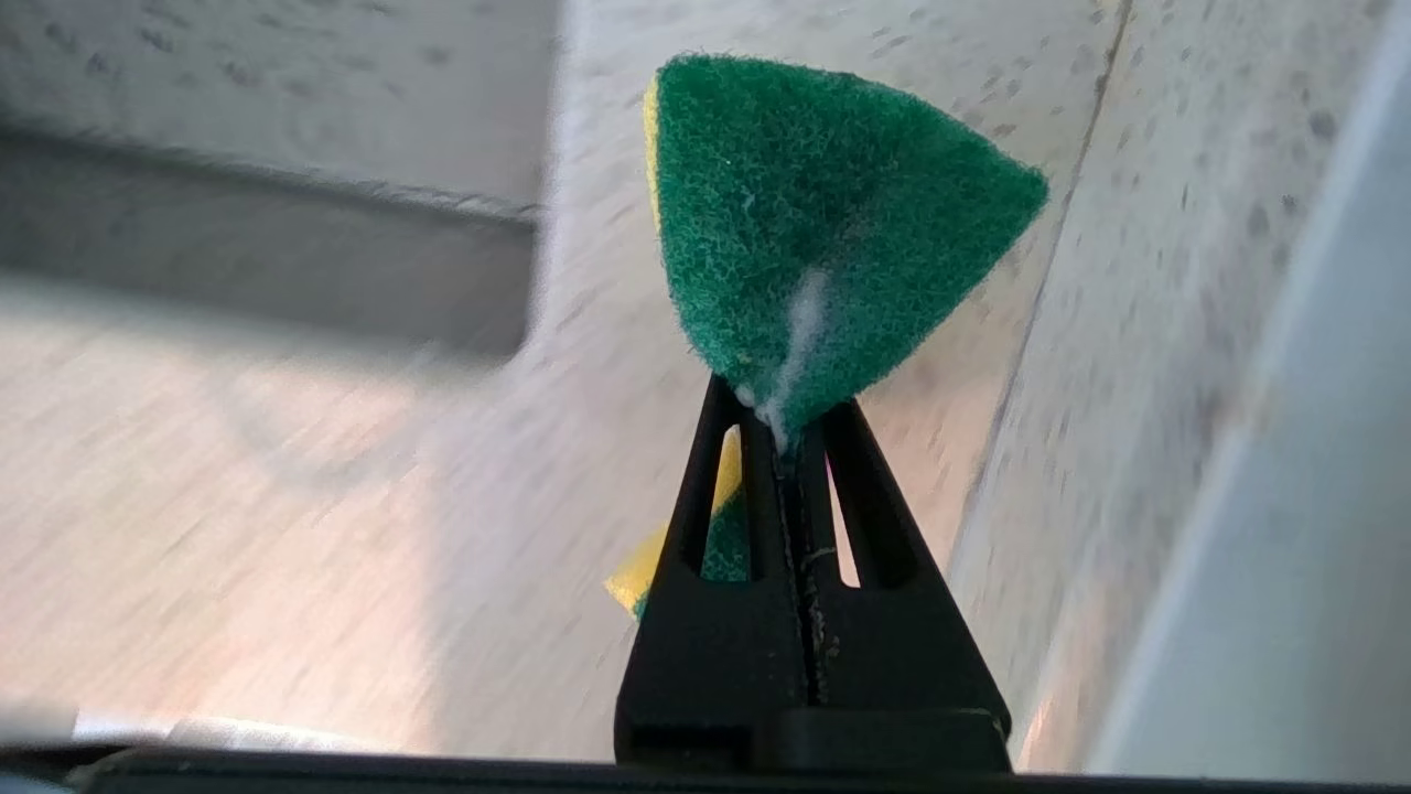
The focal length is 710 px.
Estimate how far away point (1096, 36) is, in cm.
13.2
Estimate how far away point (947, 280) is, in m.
0.102
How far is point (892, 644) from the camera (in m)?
0.075
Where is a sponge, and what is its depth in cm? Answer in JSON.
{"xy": [840, 207], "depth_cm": 10.2}
